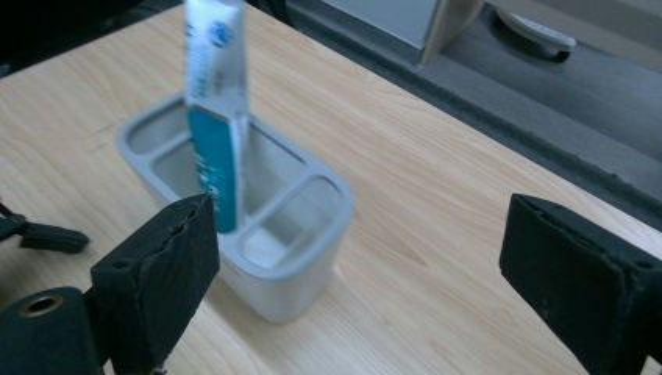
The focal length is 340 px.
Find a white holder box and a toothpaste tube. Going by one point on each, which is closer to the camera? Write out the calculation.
White holder box: pixel (278, 250), depth: about 28.5 cm
Toothpaste tube: pixel (217, 97), depth: about 19.3 cm
Comparison: 19.3 < 28.5
Closer to the camera: toothpaste tube
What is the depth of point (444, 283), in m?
0.289
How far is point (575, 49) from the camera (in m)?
1.625
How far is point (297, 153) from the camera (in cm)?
21.1
